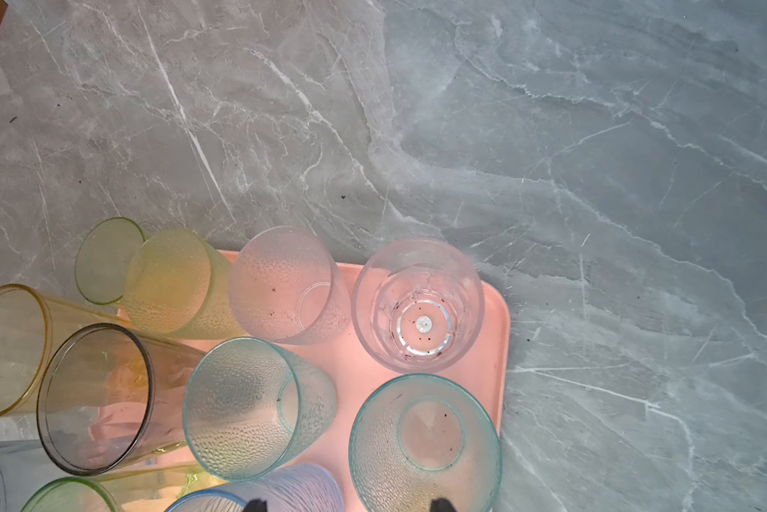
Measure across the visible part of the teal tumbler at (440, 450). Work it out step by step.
Actual size ≈ 7.9 cm
Edge pixels: (352, 476), (497, 435)
Size in the image = √((497 − 352)² + (476 − 435)²) = 151 px
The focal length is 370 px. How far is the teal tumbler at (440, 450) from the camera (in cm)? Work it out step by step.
Distance from the camera = focal length × actual size ÷ size in the image = 370 × 7.9 ÷ 151 = 19.4 cm
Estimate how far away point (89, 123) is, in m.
0.48
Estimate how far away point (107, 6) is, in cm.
51.4
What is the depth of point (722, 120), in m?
0.30
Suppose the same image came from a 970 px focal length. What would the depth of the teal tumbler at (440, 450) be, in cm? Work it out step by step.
Distance from the camera = focal length × actual size ÷ size in the image = 970 × 7.9 ÷ 151 = 50.7 cm
